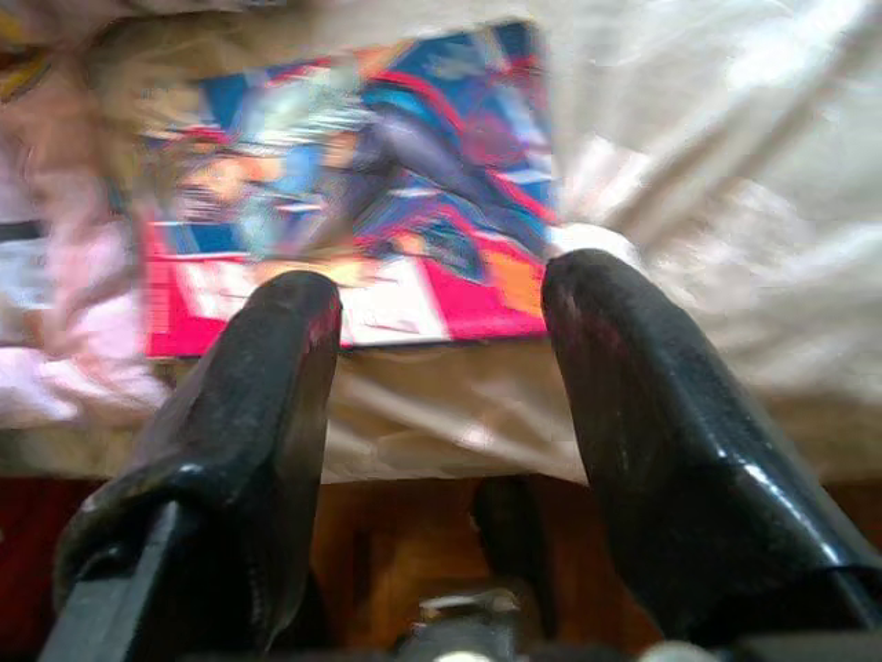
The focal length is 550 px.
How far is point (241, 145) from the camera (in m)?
0.290
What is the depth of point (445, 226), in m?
0.265
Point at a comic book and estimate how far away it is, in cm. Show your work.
Position in the image: (387, 171)
Edge pixels: (148, 202), (551, 178)
Apparent size = √((551 − 148)² + (202 − 178)²) = 404 px
Physical size ≈ 21.6 cm
Depth = focal length × physical size / apparent size = 550 × 21.6 / 404 = 29.4 cm
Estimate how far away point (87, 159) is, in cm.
30.8
